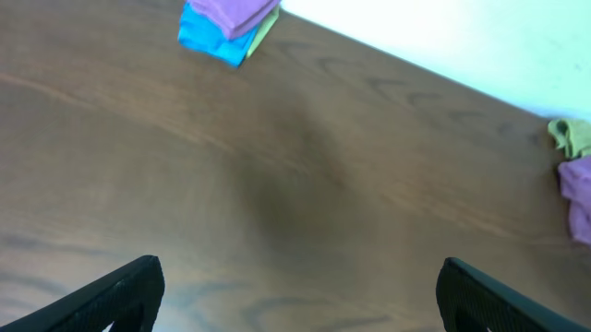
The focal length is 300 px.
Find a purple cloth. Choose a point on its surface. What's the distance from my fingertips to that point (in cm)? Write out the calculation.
Where the fingertips would meet: at (294, 272), depth ≈ 9.5 cm
Purple cloth: at (573, 170), depth ≈ 63.3 cm
Ahead = object depth - fingertip depth = 63.3 - 9.5 = 53.8 cm
Right of the fingertips ≈ 58.9 cm
Down from the fingertips ≈ -2.6 cm
Straight-line distance = sqrt(ahead^2 + right^2 + down^2) = sqrt(53.8^2 + 58.9^2 + (-2.6)^2) = 79.8 cm
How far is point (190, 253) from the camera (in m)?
0.404
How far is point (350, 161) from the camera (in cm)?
53.0
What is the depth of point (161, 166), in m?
0.436
